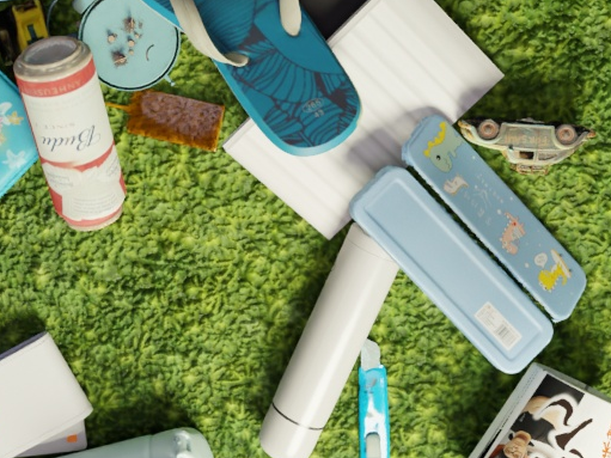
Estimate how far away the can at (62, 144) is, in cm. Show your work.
Endpoints: (45, 38), (100, 229)
Actual span ≈ 17.2 cm
Span in pixels = √((100 - 45)² + (229 - 38)²) = 199 px
Focal length ≈ 1100 px
Distance from the camera = focal length · actual span / span in pixels = 1100 · 17.2 / 199 = 95.1 cm
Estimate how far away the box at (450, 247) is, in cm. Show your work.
Endpoints: (385, 168), (550, 340)
Actual span ≈ 20.3 cm
Span in pixels = √((550 - 385)² + (340 - 168)²) = 238 px
Distance from the camera = focal length · actual span / span in pixels = 1100 · 20.3 / 238 = 93.8 cm
